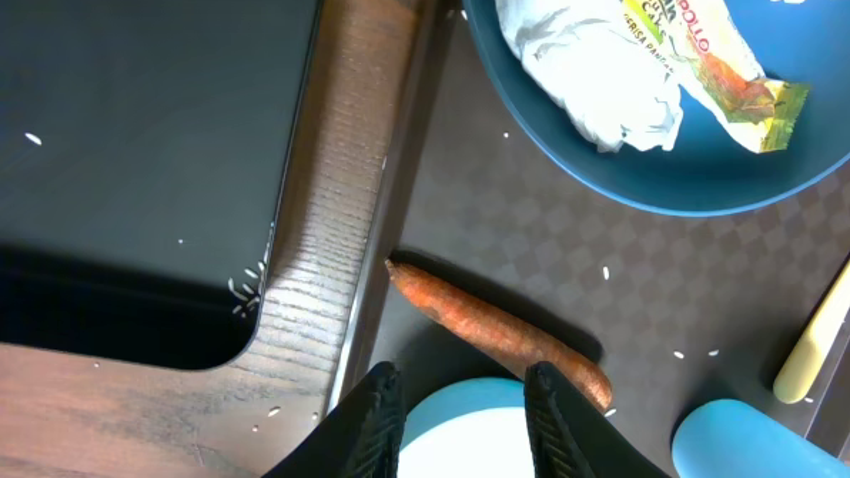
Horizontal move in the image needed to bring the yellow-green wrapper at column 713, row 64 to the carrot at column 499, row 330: left.
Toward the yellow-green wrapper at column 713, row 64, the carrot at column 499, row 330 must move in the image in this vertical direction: up.
